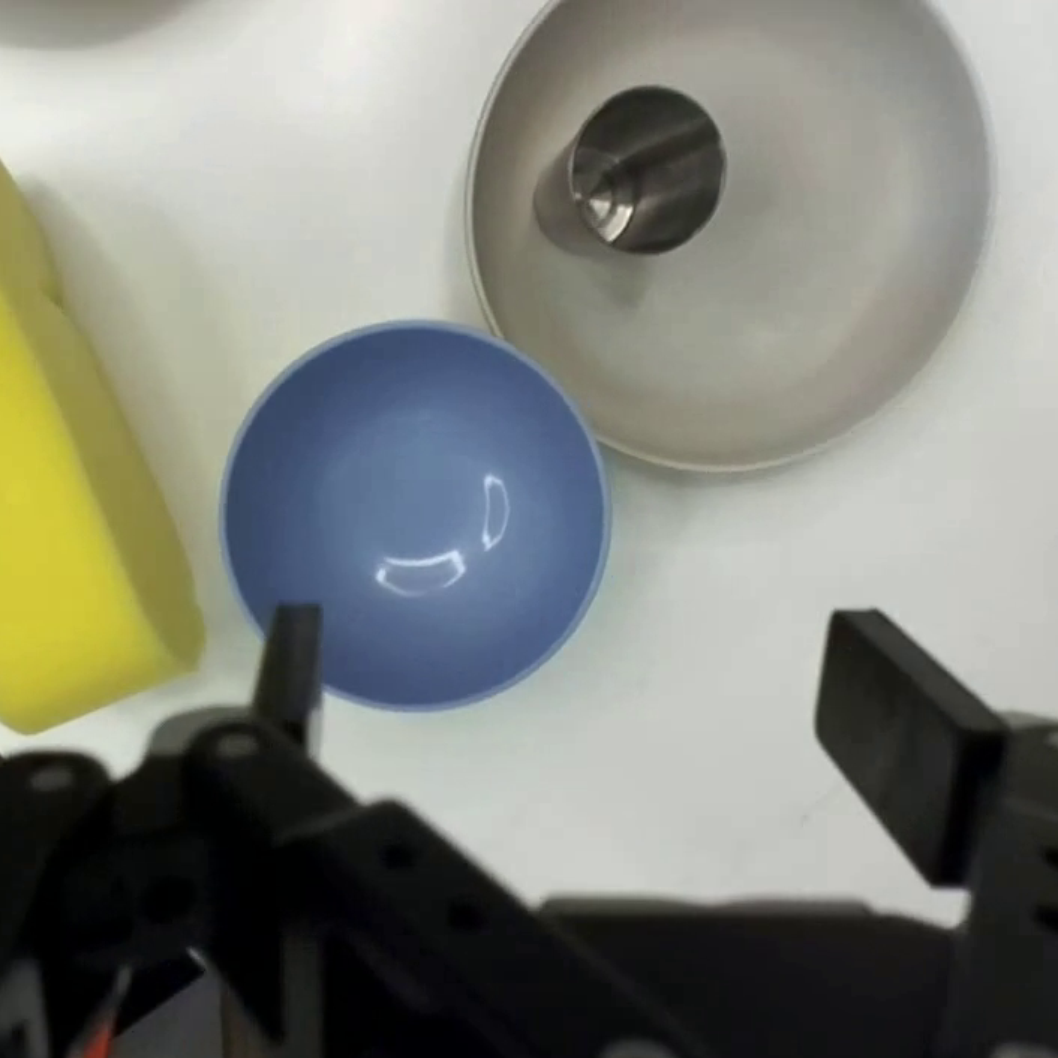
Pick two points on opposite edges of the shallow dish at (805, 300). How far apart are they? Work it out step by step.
Physical size ~ 22.2 cm
Opposite edges: (469, 236), (985, 236)
Size in pixels = 985 - 469 = 516 px
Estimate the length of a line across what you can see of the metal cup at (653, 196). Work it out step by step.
Physical size ~ 6.1 cm
Opposite edges: (577, 132), (697, 233)
Size in pixels = sqrt((697 - 577)**2 + (233 - 132)**2) = 157 px
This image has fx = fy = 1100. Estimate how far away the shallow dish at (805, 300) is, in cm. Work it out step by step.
Distance from the camera = focal length * physical size / size in pixels = 1100 * 22.2 / 516 = 47.3 cm
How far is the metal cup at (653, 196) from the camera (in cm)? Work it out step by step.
Distance from the camera = focal length * physical size / size in pixels = 1100 * 6.1 / 157 = 42.7 cm
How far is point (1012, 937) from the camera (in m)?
0.084
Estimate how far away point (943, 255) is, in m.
0.483
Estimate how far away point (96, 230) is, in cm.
48.6
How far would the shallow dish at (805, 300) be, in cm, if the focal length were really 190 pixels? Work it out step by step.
Distance from the camera = focal length * physical size / size in pixels = 190 * 22.2 / 516 = 8.2 cm
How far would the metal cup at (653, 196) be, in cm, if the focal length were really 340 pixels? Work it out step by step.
Distance from the camera = focal length * physical size / size in pixels = 340 * 6.1 / 157 = 13.2 cm
